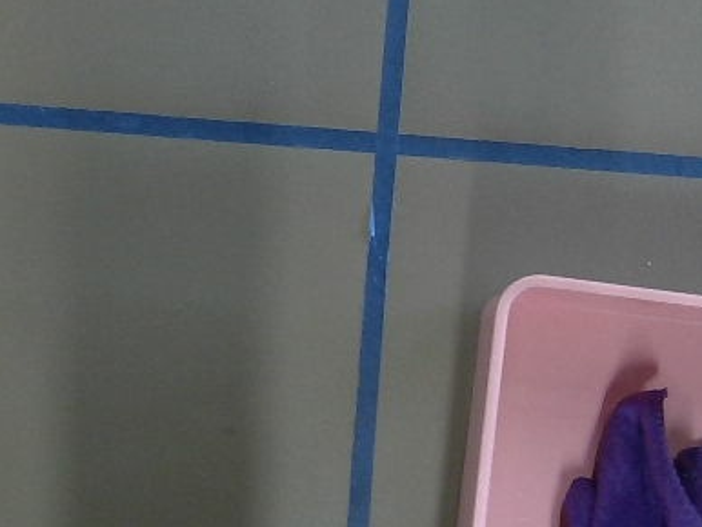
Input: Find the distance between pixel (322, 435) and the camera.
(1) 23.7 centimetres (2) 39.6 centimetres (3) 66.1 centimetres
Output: 2
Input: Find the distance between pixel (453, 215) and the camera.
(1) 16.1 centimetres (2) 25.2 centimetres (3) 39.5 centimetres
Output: 3
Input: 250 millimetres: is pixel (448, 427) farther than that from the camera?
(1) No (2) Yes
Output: 2
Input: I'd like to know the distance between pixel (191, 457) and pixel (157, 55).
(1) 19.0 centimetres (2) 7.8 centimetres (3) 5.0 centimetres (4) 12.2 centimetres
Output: 1
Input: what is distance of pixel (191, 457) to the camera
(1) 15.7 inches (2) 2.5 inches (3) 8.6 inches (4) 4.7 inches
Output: 1
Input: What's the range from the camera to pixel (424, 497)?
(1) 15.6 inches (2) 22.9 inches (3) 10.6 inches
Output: 1
